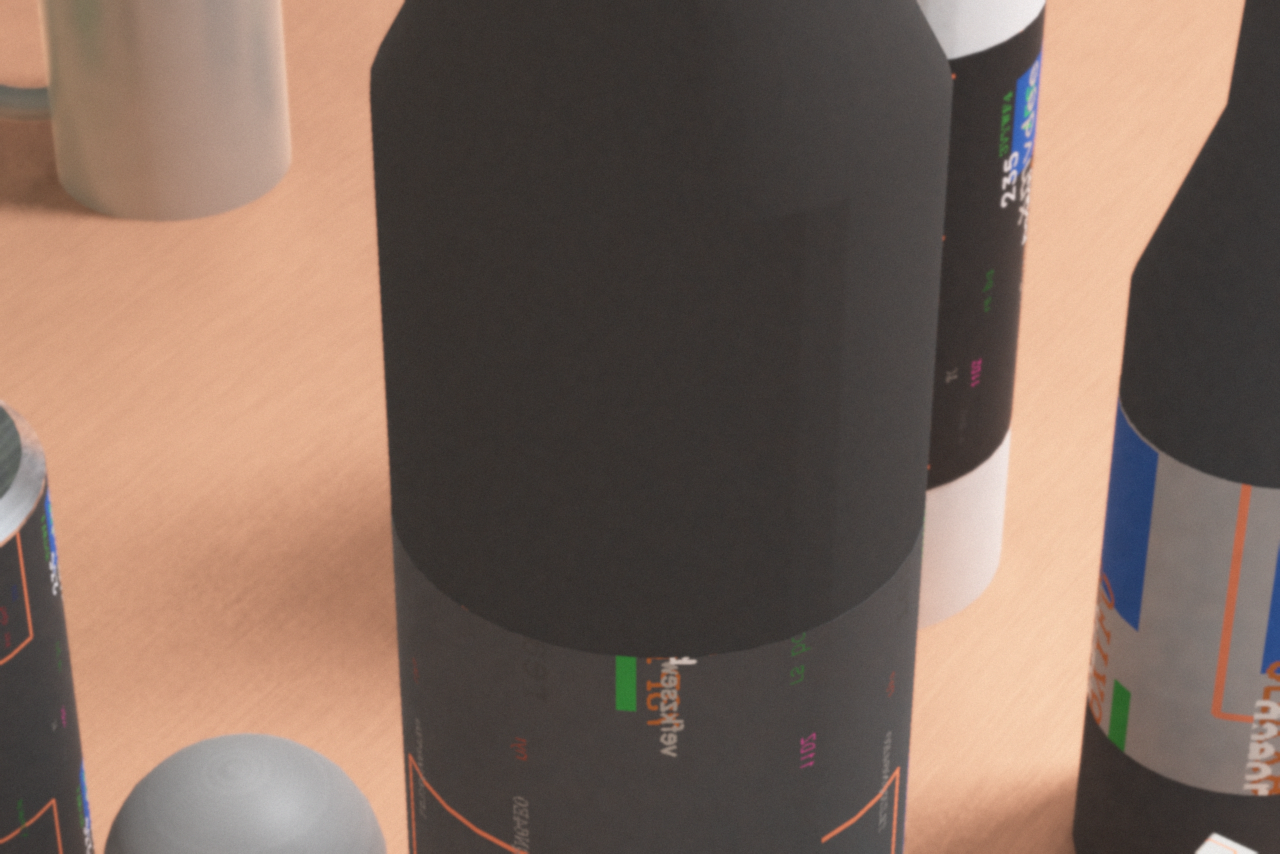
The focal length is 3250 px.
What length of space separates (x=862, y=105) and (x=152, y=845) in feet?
0.78

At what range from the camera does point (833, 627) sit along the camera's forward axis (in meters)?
0.51

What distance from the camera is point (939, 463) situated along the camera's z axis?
727 millimetres

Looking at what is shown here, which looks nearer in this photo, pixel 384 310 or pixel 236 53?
pixel 384 310

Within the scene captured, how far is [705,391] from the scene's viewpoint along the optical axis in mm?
471

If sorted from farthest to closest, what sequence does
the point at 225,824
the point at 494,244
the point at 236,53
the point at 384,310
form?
the point at 236,53, the point at 225,824, the point at 384,310, the point at 494,244

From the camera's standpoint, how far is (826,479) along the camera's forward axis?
49.0 centimetres

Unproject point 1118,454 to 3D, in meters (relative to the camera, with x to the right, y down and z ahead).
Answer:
(0.093, 0.005, 0.630)

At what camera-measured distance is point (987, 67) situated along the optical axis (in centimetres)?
67.2

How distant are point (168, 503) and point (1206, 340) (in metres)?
0.30

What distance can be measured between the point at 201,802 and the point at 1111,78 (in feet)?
1.47

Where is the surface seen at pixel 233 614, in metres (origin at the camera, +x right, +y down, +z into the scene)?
(-0.095, 0.044, 0.757)

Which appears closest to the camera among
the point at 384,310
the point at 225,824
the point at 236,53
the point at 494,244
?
the point at 494,244

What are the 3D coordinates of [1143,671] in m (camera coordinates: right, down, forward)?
(0.099, 0.048, 0.642)

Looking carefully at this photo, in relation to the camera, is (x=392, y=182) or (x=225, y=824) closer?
(x=392, y=182)

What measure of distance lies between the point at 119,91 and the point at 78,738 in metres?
0.27

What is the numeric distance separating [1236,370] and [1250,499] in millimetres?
28

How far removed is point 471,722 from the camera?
1.713ft

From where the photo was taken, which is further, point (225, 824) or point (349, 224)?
point (349, 224)

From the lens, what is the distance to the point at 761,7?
454 millimetres

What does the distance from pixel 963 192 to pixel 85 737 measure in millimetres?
227

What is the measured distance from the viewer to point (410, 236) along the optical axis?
18.88 inches

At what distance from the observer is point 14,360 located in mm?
843
